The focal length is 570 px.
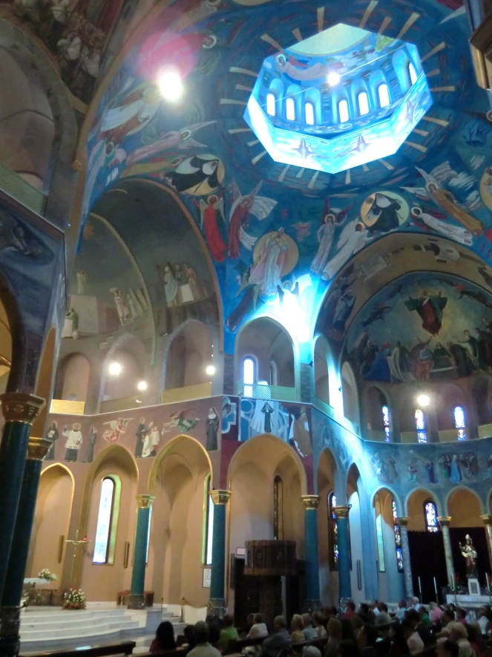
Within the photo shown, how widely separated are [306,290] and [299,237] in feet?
6.90

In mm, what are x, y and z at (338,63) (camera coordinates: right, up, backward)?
(3440, 9827, -20822)

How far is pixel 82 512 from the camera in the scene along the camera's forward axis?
2025cm

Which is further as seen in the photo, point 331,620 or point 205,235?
point 205,235

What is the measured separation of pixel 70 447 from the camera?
20847mm

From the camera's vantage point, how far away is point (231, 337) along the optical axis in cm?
2003

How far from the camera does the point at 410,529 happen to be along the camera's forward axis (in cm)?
2718

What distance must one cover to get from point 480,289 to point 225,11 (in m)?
15.6

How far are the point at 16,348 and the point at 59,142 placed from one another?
4.57 meters

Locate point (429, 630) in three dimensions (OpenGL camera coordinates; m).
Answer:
(3.50, -5.77, -11.02)

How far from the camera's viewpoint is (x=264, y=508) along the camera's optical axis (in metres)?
21.5

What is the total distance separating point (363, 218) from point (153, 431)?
35.8 feet

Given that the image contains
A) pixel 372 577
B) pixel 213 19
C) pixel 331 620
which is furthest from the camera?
pixel 372 577

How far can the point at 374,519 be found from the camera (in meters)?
25.1

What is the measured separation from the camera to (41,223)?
33.4 ft

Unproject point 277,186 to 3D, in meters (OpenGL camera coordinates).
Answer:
(1.12, 4.97, -19.79)

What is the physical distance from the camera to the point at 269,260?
20776 millimetres

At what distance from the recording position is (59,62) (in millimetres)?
11150

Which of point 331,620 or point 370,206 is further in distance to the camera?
point 370,206

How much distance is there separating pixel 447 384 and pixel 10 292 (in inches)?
914

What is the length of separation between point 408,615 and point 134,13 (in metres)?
13.0

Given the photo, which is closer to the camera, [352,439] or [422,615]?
[422,615]

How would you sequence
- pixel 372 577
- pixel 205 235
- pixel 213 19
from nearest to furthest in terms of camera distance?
pixel 213 19 < pixel 205 235 < pixel 372 577
